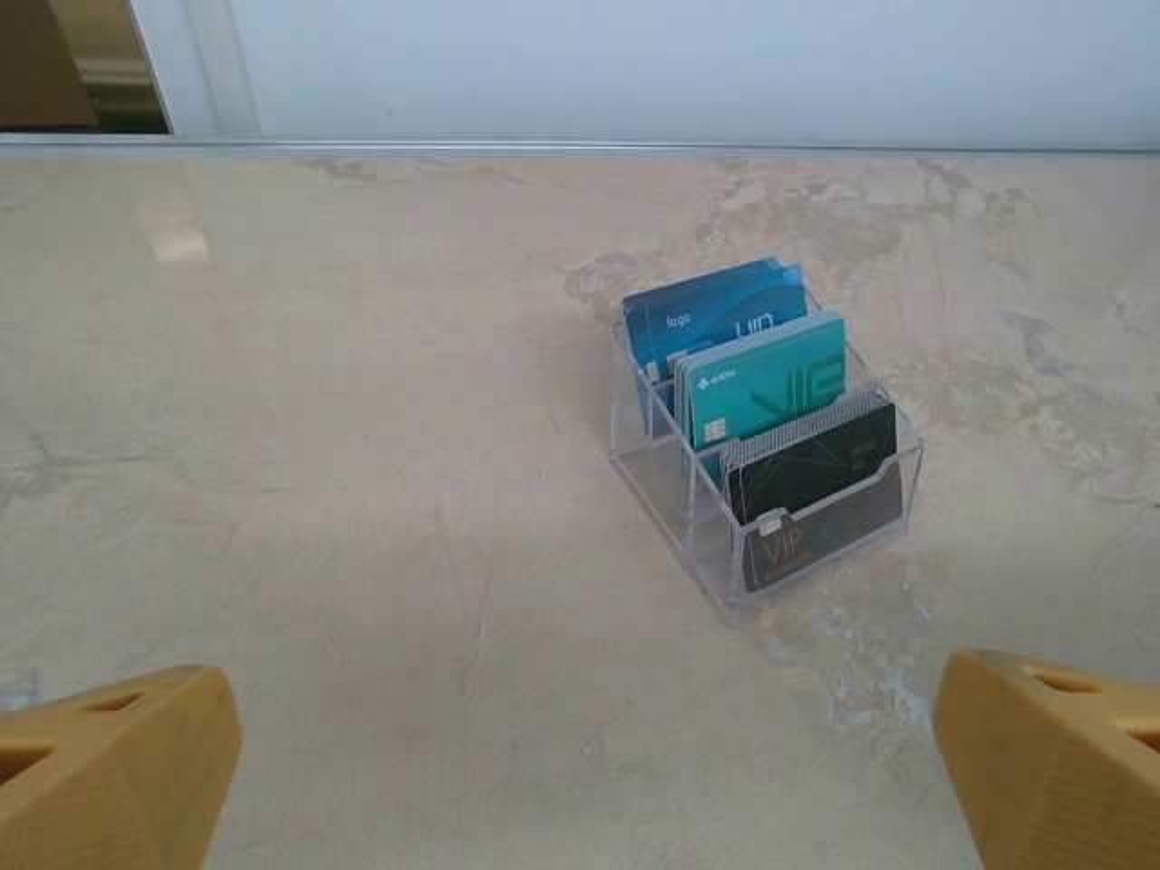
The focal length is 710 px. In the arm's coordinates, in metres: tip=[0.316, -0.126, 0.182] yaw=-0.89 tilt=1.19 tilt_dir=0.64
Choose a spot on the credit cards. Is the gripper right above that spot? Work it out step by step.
Credit cards: at (771, 388)
Where the gripper would land: below the image
Gap right in the image ≈ 0.095 m
Gap up in the image ≈ 0.178 m
Image right, in the arm's axes = (cos(yaw), sin(yaw)) = (cos(-0.89), sin(-0.89)) = (0.629, -0.777)
Image up, in the arm's axes = (-sin(yaw), cos(yaw)) = (0.777, 0.629)
Move = gap right × image right + gap up × image up = 0.095 × (0.629, -0.777) + 0.178 × (0.777, 0.629) = (0.198, 0.038) m
Target = tip + move = (0.316, -0.126) + (0.198, 0.038) = (0.514, -0.088) m
Distance to move = √(0.198² + 0.038²) = 0.202 m
Lined up (within 0.02 m)? 0.202 ≥ 0.02, so no
